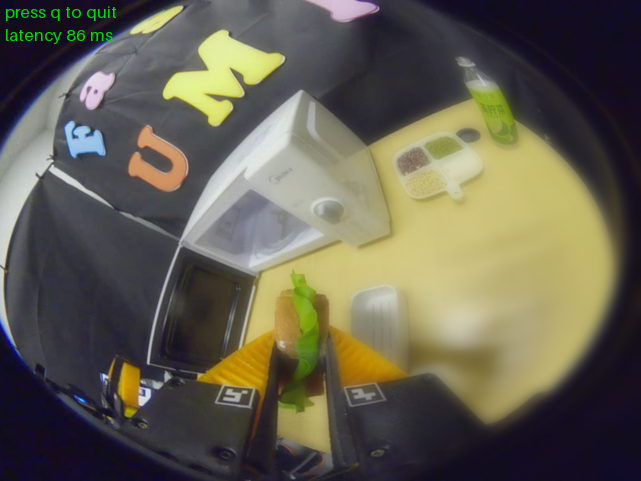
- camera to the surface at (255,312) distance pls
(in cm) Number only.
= 52.0
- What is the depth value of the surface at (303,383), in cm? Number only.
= 9.6
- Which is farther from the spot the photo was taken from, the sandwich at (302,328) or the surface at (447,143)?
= surface at (447,143)
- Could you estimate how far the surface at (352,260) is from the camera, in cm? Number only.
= 41.2
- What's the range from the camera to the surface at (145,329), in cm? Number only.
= 80.7
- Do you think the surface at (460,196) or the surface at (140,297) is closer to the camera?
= surface at (460,196)
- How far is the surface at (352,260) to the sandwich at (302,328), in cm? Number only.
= 31.1
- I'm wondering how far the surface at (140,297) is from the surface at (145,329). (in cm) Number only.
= 28.7
